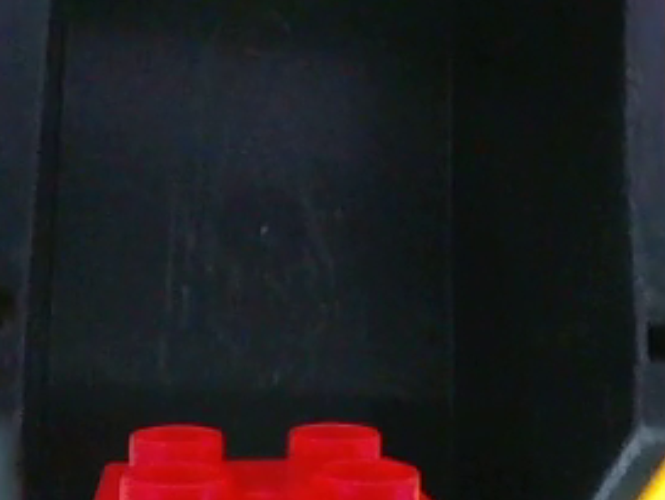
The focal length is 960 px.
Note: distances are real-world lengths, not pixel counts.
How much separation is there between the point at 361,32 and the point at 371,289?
0.215ft

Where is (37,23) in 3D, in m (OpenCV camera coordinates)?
(-0.047, -0.035, 0.153)

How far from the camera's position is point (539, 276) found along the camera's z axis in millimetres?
202

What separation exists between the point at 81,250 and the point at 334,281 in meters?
0.061

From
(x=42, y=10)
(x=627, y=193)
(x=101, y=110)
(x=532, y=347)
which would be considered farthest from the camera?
(x=101, y=110)

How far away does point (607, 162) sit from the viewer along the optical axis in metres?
0.183

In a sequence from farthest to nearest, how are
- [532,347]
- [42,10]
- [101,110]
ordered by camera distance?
[101,110], [532,347], [42,10]

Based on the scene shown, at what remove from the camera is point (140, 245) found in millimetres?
223

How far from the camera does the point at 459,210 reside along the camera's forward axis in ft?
0.800

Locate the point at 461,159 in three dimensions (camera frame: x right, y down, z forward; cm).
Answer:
(3.2, -2.2, 24.5)

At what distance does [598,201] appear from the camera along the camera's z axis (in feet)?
0.605

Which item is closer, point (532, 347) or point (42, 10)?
point (42, 10)

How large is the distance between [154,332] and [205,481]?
15.0 cm

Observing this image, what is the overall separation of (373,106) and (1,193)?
12.2cm

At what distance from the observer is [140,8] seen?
0.236m

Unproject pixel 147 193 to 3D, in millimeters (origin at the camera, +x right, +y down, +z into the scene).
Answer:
(-44, -13, 226)

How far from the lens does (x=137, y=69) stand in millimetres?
233

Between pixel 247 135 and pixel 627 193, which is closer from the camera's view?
pixel 627 193

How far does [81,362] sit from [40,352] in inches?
1.86

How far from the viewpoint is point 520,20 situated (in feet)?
0.732

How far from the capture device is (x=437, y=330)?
239 mm

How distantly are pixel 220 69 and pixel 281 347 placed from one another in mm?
69

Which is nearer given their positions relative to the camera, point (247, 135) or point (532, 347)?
point (532, 347)
